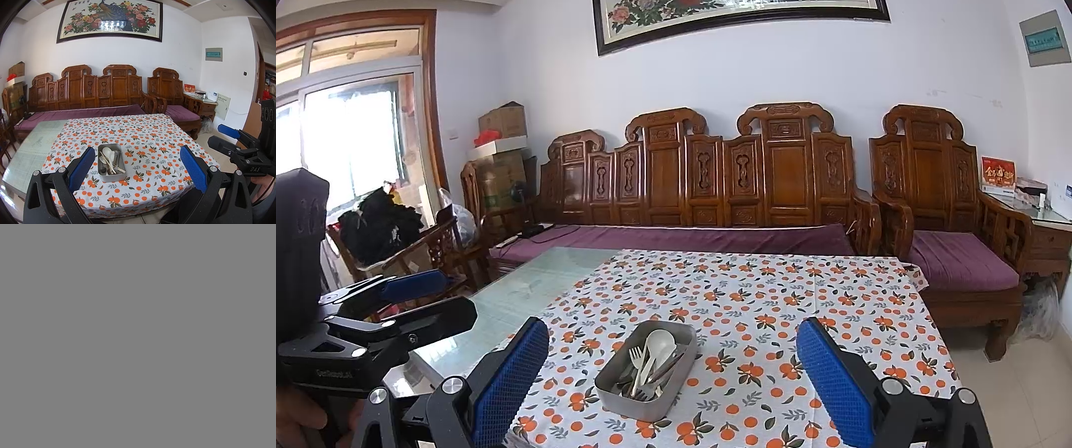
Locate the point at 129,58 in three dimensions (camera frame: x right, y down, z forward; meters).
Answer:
(-0.130, -0.936, 1.515)

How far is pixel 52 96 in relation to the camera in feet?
4.253

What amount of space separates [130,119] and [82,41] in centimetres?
148.6

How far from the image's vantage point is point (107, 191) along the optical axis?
339mm

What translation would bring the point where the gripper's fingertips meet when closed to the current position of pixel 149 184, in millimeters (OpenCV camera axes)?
(49, 255, 262)

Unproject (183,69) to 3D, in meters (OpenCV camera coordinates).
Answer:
(0.909, -0.936, 1.807)

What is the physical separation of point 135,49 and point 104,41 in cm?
53.3

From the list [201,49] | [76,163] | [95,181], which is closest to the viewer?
[76,163]

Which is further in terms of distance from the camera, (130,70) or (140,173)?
(130,70)

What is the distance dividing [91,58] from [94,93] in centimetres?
58.5

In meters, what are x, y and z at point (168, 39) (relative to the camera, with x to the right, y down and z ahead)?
(0.568, -1.426, 1.496)

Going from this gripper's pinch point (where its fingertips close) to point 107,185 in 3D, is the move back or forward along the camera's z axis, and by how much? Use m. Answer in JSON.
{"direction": "forward", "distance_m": 0.237}

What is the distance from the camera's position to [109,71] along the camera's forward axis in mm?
1498

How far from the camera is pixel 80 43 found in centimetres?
119.4

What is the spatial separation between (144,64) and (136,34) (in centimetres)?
55.1

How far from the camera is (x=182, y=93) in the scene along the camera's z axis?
1.842 meters

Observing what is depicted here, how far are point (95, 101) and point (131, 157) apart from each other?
4.049ft

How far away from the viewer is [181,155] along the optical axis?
0.106m

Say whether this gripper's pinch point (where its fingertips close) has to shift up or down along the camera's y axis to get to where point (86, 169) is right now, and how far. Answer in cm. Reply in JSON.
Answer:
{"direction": "down", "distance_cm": 1.8}

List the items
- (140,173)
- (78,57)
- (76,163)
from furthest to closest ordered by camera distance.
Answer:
(78,57)
(140,173)
(76,163)

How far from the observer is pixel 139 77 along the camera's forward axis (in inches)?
63.98

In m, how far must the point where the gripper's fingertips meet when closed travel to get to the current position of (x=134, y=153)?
0.472

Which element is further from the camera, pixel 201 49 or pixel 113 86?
pixel 201 49

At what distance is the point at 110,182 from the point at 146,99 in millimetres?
1200

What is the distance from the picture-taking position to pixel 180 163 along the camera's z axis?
0.503 m

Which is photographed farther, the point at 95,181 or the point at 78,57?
the point at 78,57

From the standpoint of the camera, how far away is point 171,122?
96.3 centimetres
